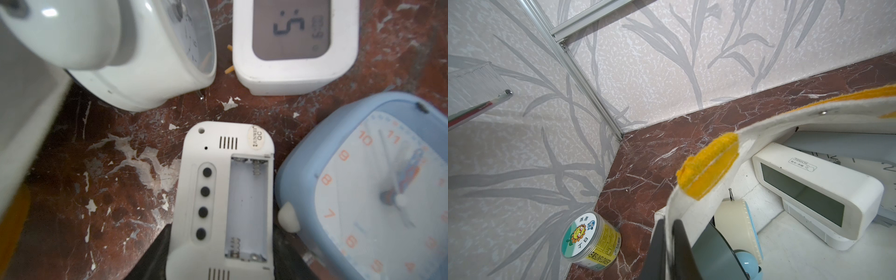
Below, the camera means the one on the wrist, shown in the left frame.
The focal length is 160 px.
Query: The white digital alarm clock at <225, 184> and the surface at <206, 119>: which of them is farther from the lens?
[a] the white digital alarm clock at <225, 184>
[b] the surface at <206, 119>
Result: b
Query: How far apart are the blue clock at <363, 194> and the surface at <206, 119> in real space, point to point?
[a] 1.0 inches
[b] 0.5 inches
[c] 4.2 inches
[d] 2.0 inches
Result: c
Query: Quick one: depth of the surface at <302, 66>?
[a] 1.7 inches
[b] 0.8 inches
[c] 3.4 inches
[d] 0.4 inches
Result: c
